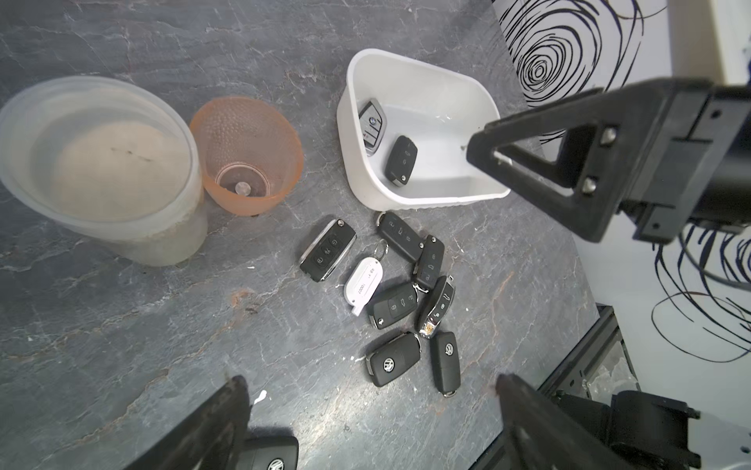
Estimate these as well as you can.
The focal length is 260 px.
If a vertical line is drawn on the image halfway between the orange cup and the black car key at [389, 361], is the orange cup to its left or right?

left

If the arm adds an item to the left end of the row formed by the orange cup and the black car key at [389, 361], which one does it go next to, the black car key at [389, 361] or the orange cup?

the orange cup

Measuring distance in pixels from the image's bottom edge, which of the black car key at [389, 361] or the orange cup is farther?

the orange cup

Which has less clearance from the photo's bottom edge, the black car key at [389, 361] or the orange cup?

the black car key

